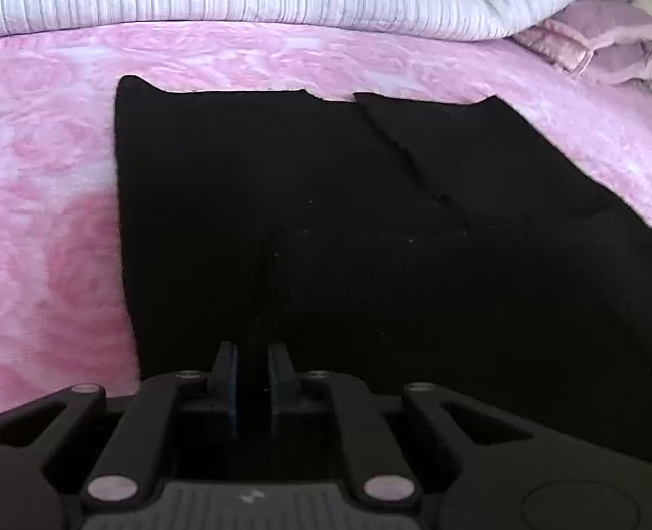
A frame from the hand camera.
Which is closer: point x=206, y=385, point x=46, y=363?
Point x=206, y=385 is closer to the camera.
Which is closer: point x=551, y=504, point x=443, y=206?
Point x=551, y=504 is closer to the camera.
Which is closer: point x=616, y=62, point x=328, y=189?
Point x=328, y=189 is closer to the camera.
